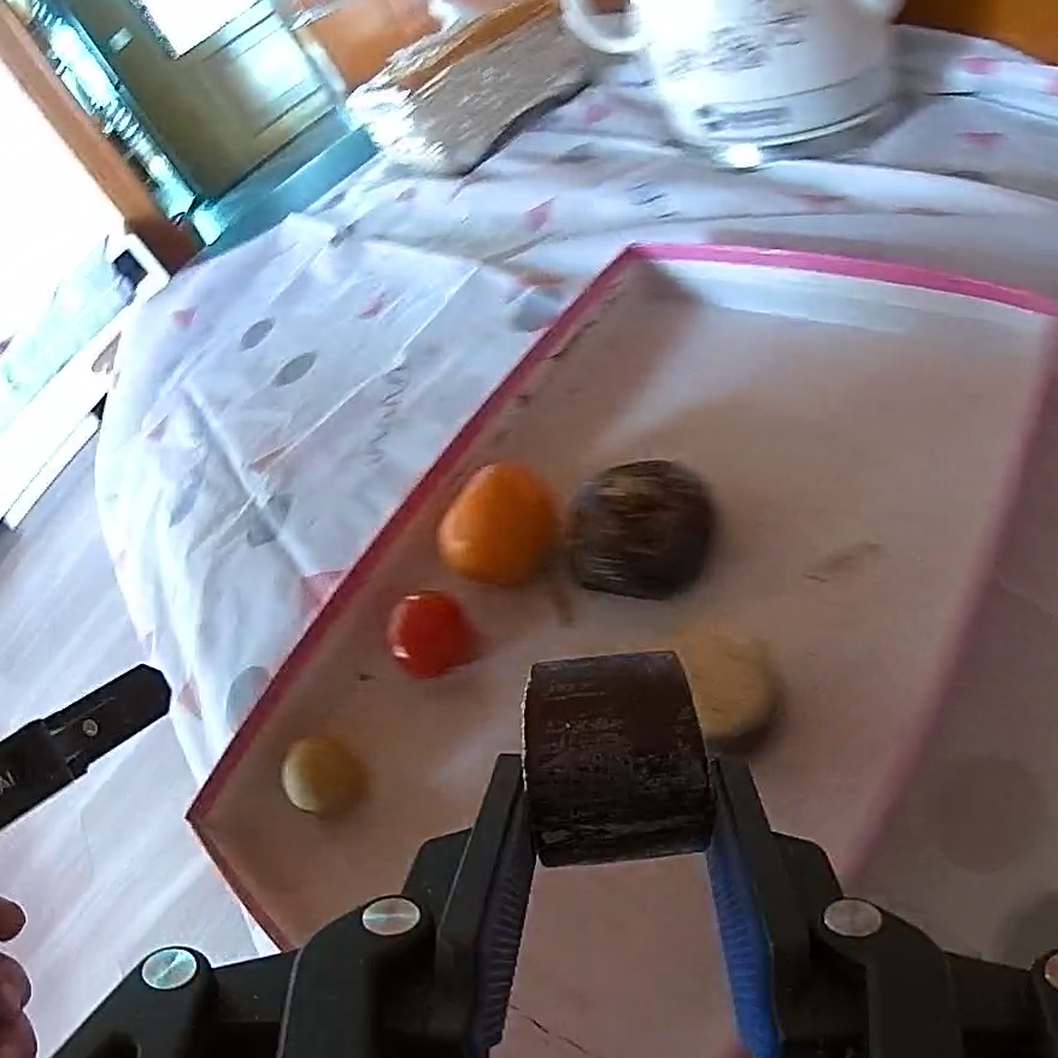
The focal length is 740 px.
Operator: Suppose a robot must pull the pink-rimmed tray at [852, 409], not push it, so it ends up further off-centre in the image. Which side of the pink-rimmed tray at [852, 409] should the gripper hold, left or right?
Robot: right
Operator: Picture this frame reflected across its horizontal center line. On which side of the dark round fruit at [645, 517], left or right, does the red tomato at [430, 638] land?
Robot: left
Operator: If someone looked at this image through the back of the sheet, on which side of the dark round fruit at [645, 517] would they see the red tomato at [430, 638], right or left?
Robot: right
